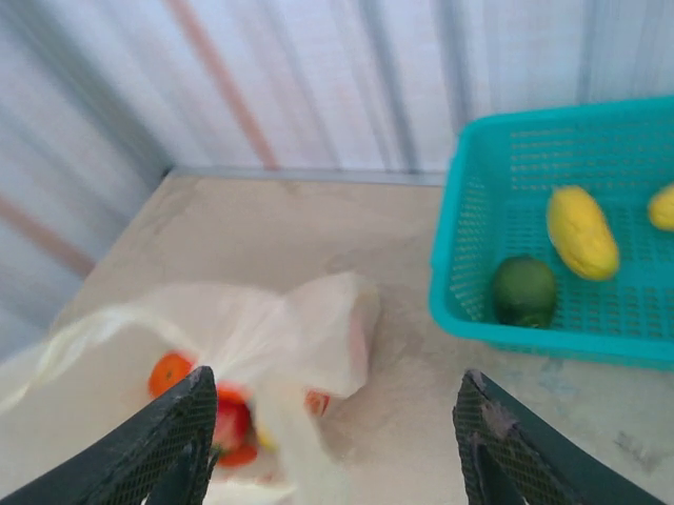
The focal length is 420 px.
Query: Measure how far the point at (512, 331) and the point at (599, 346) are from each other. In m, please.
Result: They're about 0.056 m apart.
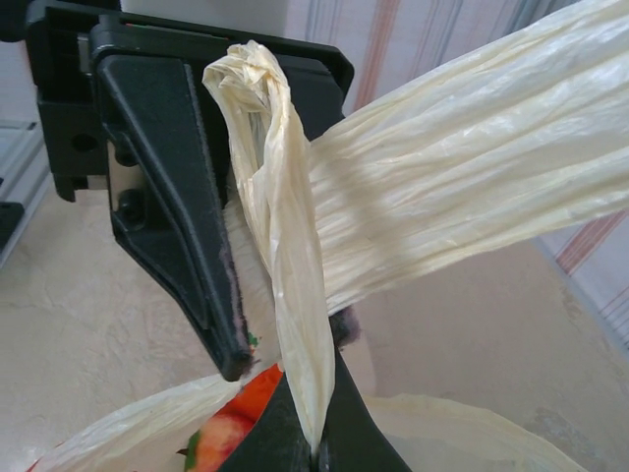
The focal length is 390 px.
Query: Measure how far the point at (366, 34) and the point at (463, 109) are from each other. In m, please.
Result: They're about 0.611 m apart.
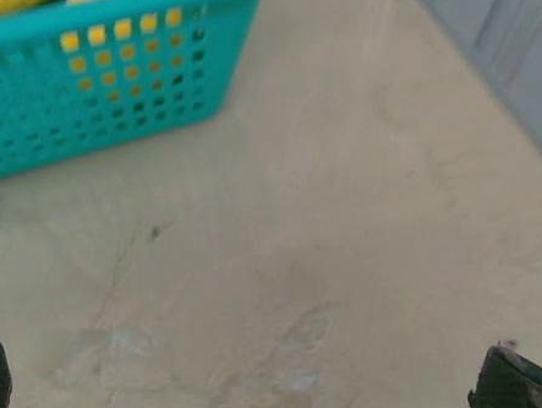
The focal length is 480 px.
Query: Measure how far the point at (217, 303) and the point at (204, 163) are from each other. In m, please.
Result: They're about 0.083 m apart.
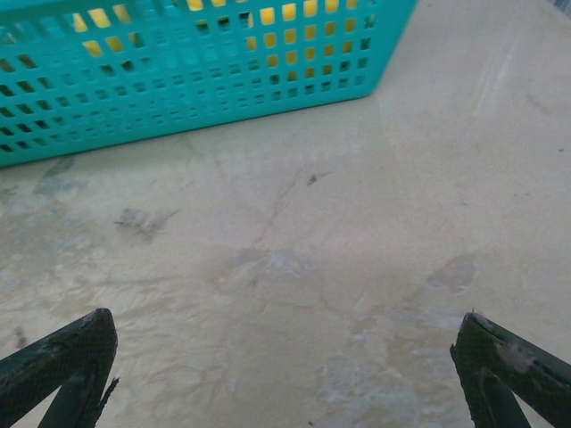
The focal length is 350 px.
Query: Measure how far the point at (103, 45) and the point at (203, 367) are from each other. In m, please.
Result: They're about 0.153 m apart.
